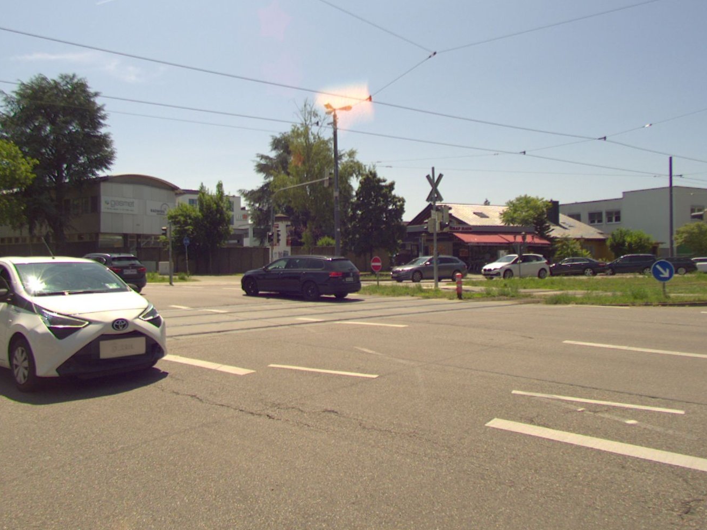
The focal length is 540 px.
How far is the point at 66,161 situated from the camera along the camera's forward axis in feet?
149

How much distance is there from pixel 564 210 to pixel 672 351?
74.9m

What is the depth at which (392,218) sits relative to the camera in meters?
41.9

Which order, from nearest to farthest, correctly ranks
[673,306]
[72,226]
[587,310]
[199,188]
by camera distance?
[587,310]
[673,306]
[199,188]
[72,226]

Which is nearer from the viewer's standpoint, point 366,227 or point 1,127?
point 366,227

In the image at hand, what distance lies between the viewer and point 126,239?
53203mm

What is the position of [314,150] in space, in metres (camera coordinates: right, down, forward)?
(-3.22, -9.13, 43.74)

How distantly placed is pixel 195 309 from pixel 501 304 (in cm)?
891

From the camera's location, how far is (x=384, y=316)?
1298cm

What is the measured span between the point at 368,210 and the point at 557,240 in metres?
21.0

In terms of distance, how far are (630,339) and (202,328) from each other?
25.4 feet

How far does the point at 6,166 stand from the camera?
4067 centimetres

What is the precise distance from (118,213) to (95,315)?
48.1 metres

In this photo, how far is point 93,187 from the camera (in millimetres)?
48833

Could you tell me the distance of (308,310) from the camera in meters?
14.9

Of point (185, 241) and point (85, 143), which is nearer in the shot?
point (185, 241)

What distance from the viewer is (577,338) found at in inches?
354

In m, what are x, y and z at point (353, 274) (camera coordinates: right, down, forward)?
(-0.03, 0.29, 16.97)

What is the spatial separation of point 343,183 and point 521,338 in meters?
34.8

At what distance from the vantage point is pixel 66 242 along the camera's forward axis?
52.1 meters

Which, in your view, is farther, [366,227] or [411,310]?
[366,227]

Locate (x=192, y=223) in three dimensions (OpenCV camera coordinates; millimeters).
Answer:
(-13451, -3358, 43583)

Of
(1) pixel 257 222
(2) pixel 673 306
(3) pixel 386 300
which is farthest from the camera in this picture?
(1) pixel 257 222
